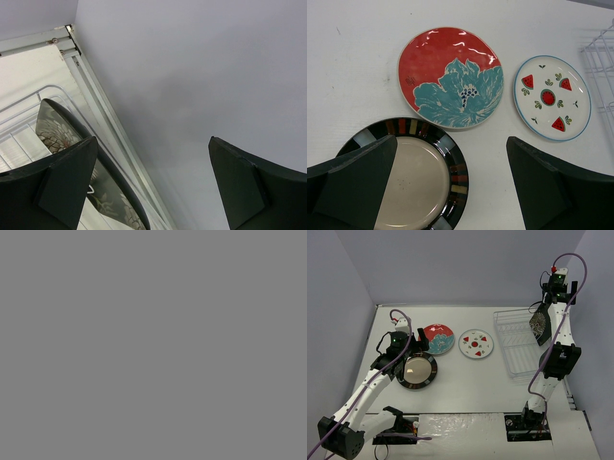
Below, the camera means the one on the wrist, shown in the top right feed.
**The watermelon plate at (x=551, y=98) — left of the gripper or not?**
no

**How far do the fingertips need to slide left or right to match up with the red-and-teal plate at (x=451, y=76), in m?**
left by 0.011 meters

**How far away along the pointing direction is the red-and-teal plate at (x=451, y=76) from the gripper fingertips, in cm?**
22.5 centimeters

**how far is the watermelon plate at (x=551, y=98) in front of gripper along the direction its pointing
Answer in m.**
0.231 meters

